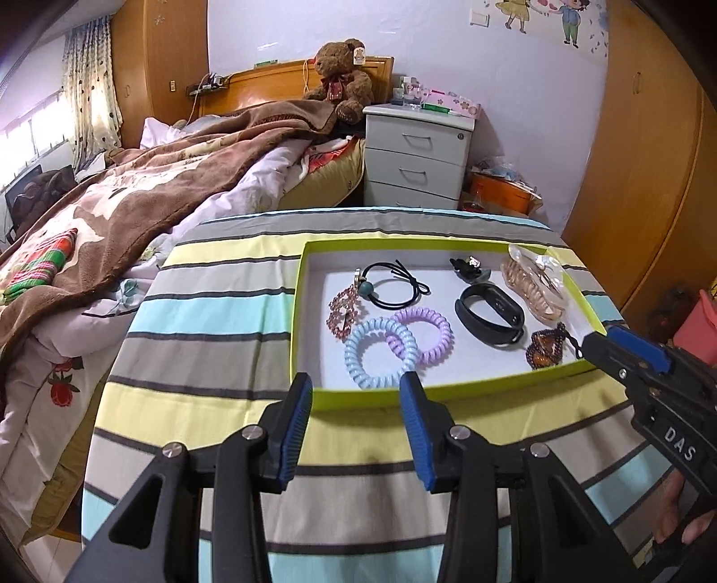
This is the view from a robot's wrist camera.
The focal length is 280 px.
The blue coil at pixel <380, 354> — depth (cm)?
20.1 cm
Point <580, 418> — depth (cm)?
15.7 cm
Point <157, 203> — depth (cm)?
48.2 cm
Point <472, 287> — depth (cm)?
23.6 cm
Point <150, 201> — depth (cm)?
48.3 cm
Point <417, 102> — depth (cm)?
88.0 cm
